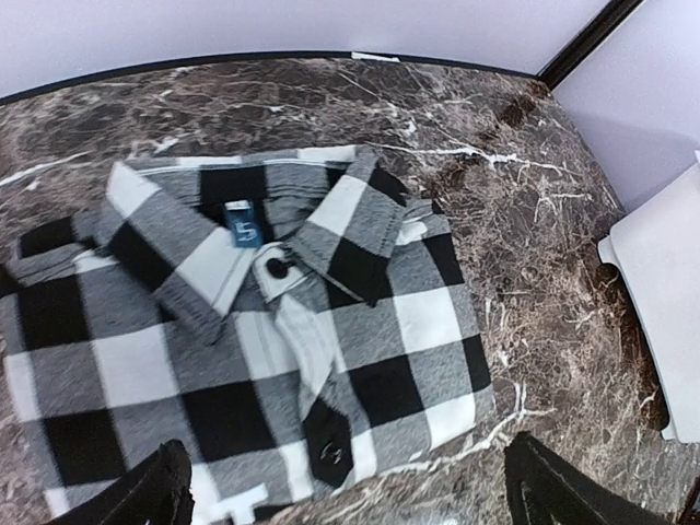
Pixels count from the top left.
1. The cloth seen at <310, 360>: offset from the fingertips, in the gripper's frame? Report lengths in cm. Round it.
Left: 2 cm / down: 3 cm / forward: 9 cm.
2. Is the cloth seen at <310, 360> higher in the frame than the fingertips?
Yes.
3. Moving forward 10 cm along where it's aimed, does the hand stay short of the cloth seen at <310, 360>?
No.
